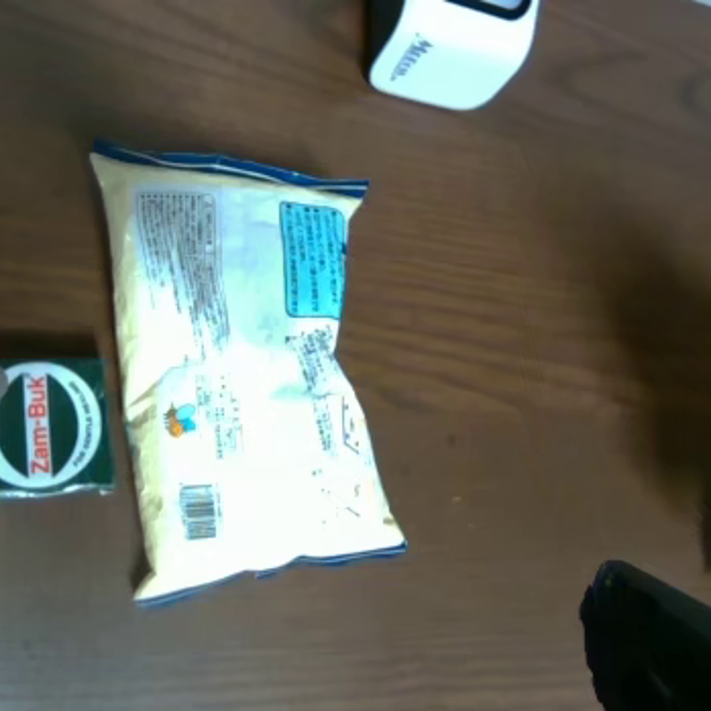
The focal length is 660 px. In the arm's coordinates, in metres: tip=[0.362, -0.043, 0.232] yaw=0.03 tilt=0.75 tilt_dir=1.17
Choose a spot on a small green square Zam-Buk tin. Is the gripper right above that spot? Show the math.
Small green square Zam-Buk tin: at (37, 400)
Where the gripper would land: (77, 534)
Error right in the image ≈ -0.023 m
Error up in the image ≈ 0.059 m
Image right, in the arm's axes = (cos(yaw), sin(yaw)) = (cos(0.03), sin(0.03)) = (1.000, 0.030)
Image up, in the arm's axes = (-sin(yaw), cos(yaw)) = (-0.030, 1.000)
Move = error right × image right + error up × image up = -0.023 × (1.000, 0.030) + 0.059 × (-0.030, 1.000) = (-0.025, 0.058) m
New position = tip + move = (0.362, -0.043) + (-0.025, 0.058) = (0.337, 0.015) m
Length of the move = √((-0.025)² + 0.058²) = 0.063 m
Lined up (within 0.02 m)? 0.063 ≥ 0.02, so no
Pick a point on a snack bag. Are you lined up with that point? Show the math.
Snack bag: at (263, 500)
Where the gripper would land: (77, 534)
Error right in the image ≈ 0.078 m
Error up in the image ≈ 0.017 m
Image right, in the arm's axes = (cos(yaw), sin(yaw)) = (cos(0.03), sin(0.03)) = (1.000, 0.030)
Image up, in the arm's axes = (-sin(yaw), cos(yaw)) = (-0.030, 1.000)
Move = error right × image right + error up × image up = 0.078 × (1.000, 0.030) + 0.017 × (-0.030, 1.000) = (0.077, 0.019) m
New position = tip + move = (0.362, -0.043) + (0.077, 0.019) = (0.439, -0.024) m
Length of the move = √(0.077² + 0.019²) = 0.079 m
Lined up (within 0.02 m)? 0.079 ≥ 0.02, so no
